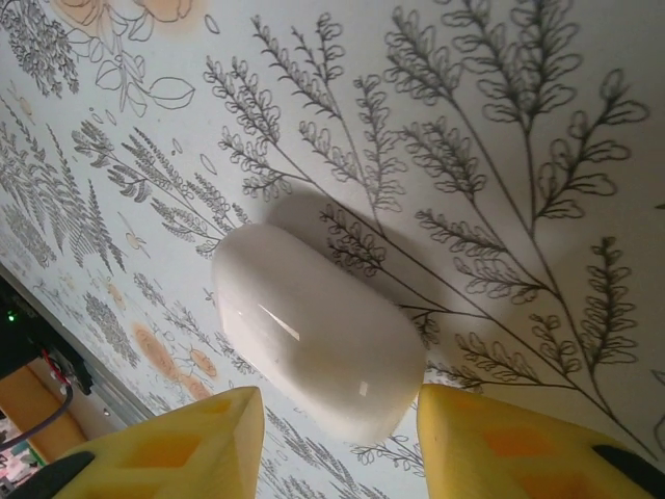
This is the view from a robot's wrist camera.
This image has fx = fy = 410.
Q: What's the distance from my viewpoint to pixel (355,429) in centimetres? No need to be exact. Digits only.
A: 9
Q: Depth to pixel (418,48), please. Give it in centimetres. No need to be exact. Digits only.
A: 6
Q: Compute the depth of pixel (214,222) in camera coordinates. Give it in centimetres. No need to be exact. Digits only.
A: 13
